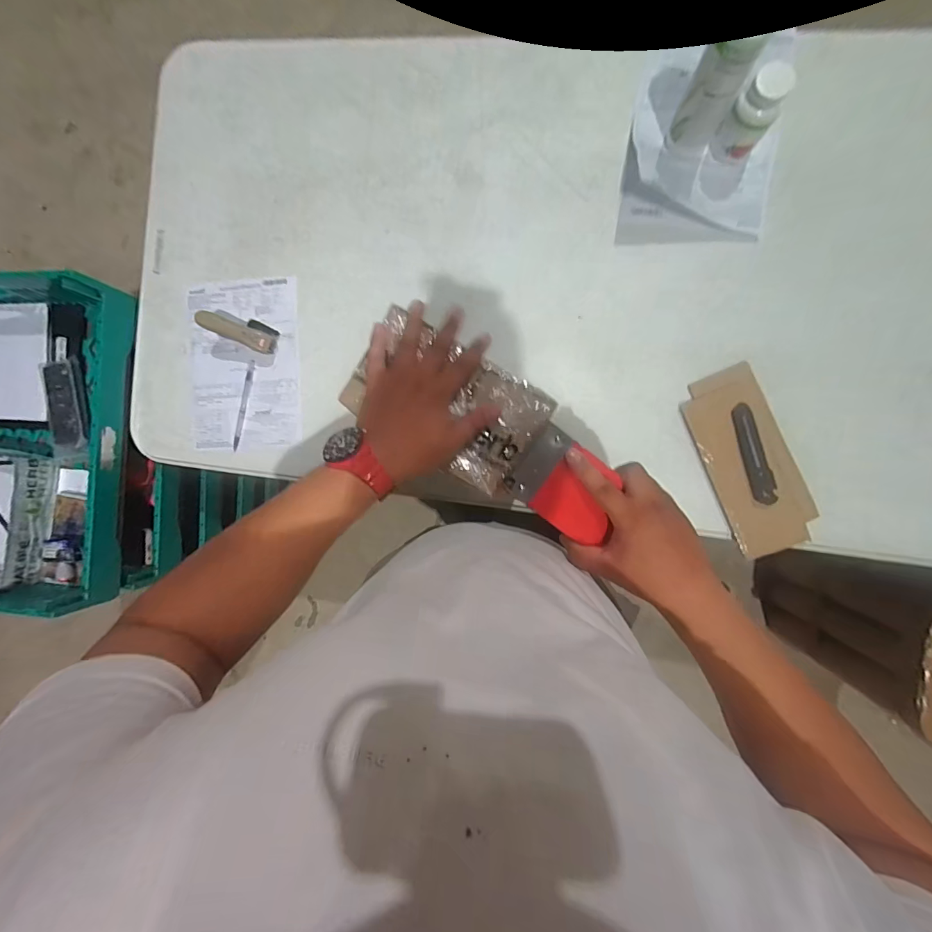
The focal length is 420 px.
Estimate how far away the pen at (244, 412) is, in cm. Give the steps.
Edges: (252, 363), (234, 452)
True size across the view ≈ 15.9 cm
Size in pixels = √((252 − 234)² + (452 − 363)²) = 91 px
Distance from the camera = focal length × true size / size in pixels = 420 × 15.9 / 91 = 73.4 cm
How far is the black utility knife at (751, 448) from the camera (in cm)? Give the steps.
Edges: (736, 405), (770, 506)
True size across the view ≈ 15.5 cm
Size in pixels = √((770 − 736)² + (506 − 405)²) = 107 px
Distance from the camera = focal length × true size / size in pixels = 420 × 15.5 / 107 = 60.8 cm
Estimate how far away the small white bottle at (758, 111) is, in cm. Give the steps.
Edges: (787, 62), (721, 161)
True size across the view ≈ 16.2 cm
Size in pixels = √((787 − 721)² + (161 − 62)²) = 119 px
Distance from the camera = focal length × true size / size in pixels = 420 × 16.2 / 119 = 57.2 cm
